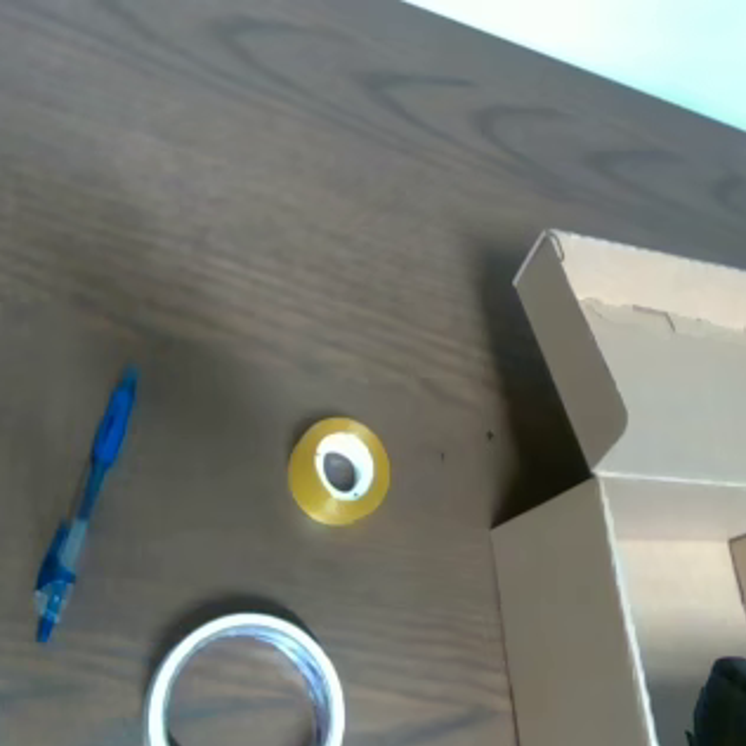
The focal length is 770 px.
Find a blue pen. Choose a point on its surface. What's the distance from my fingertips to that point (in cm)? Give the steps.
Where the fingertips would meet: pixel (327, 697), depth ≈ 9.5 cm
Blue pen: pixel (60, 563), depth ≈ 35.6 cm
Forward = object depth - fingertip depth = 35.6 - 9.5 = 26.1 cm
Right of the fingertips ≈ -12.7 cm
Down from the fingertips ≈ 3.0 cm
Distance = √(forward² + right² + down²) = √(26.1² + (-12.7)² + 3.0²) = 29.2 cm
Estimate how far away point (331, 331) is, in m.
0.467
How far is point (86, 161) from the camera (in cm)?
45.0
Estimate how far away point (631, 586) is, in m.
0.473
